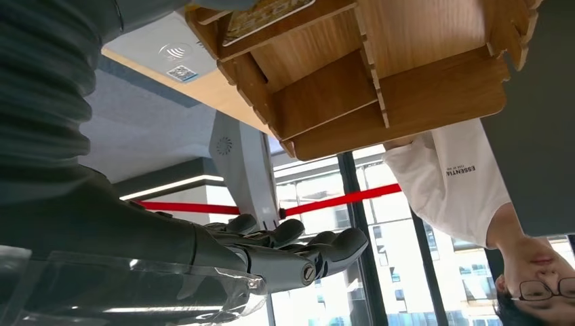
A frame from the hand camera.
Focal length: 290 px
Measured from the camera, the point at (562, 200) sits behind the patterned card at (261, 13) by 9.2 centimetres.
The distance from the point at (386, 17) to the tray at (406, 87) is 6.4 centimetres.
The z-distance from the camera to the tray at (406, 87) is 25.6 centimetres.
Given the point at (386, 17) and the point at (437, 199), the farther one from the lens is the point at (437, 199).
The point at (471, 151) has a depth from the camera of 76.3 centimetres.
The camera is separated from the point at (546, 107) by 26.0 centimetres.
The camera sees the point at (341, 94) at a depth of 24.7 centimetres.
